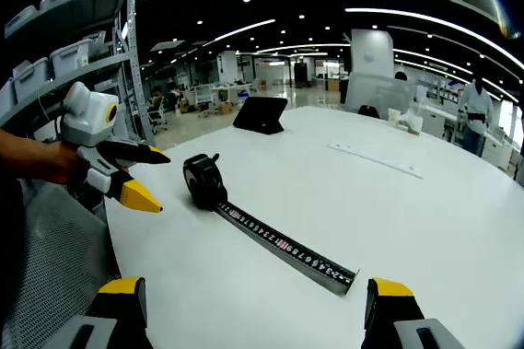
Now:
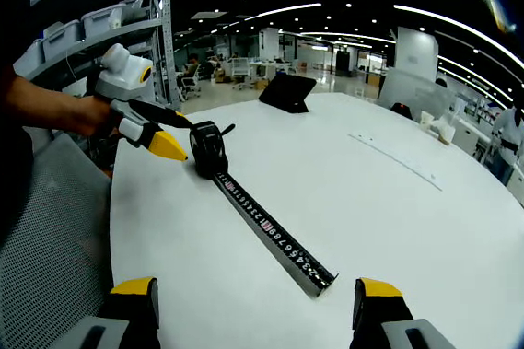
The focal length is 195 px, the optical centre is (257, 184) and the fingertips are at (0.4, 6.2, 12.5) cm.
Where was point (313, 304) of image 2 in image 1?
[341, 301]
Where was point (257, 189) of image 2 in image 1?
[260, 211]
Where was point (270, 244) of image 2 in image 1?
[290, 260]
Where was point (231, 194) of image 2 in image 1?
[239, 222]
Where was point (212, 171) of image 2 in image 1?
[213, 203]
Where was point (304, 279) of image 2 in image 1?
[330, 282]
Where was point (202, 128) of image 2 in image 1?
[197, 162]
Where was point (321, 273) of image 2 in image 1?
[344, 273]
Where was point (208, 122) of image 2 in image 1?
[201, 156]
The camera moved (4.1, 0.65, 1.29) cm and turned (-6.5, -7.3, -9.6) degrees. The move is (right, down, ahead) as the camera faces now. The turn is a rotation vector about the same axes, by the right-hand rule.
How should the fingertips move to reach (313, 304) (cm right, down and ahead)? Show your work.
Match in image 1: (341, 301)
Lens distortion: too large to triangulate
Depth ≈ 16.1 cm
Right of the camera ≈ 5.6 cm
Down from the camera ≈ 11.8 cm
Offset = (right, down, depth) − fingertips = (5.6, 11.8, 16.1) − (0.4, 6.2, 12.5) = (5.2, 5.6, 3.6) cm
Between the fingers? no
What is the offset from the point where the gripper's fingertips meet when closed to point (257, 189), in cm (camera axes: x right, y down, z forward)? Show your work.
Match in image 1: (260, 211)
Lens distortion: small
Corrected for the turn = (260, 211) rotated by (6.5, 7.3, 9.6) degrees = (282, 191)
Parallax in x = 282 − 257 = 25 px
Pixels from centre = 282 − 257 = 25 px
Depth = (focal length × move right − pixels from centre × move ahead) / parallax = (195 × 4.1 − 25 × 1.29) / 25 = (799.5 − 32.25) / 25 = 767.25 / 25 = 30.7 cm
Right of the camera = (x − centre x) × depth / focal length = (257 − 257) × 30.7 / 195 = 0.0 cm
Down from the camera = (y − centre y) × depth / focal length = (189 − 184) × 30.7 / 195 = 0.8 cm
Offset = (right, down, depth) − fingertips = (0.0, 0.8, 30.7) − (0.4, 6.2, 12.5) = (-0.4, -5.4, 18.2) cm
Between the fingers? no
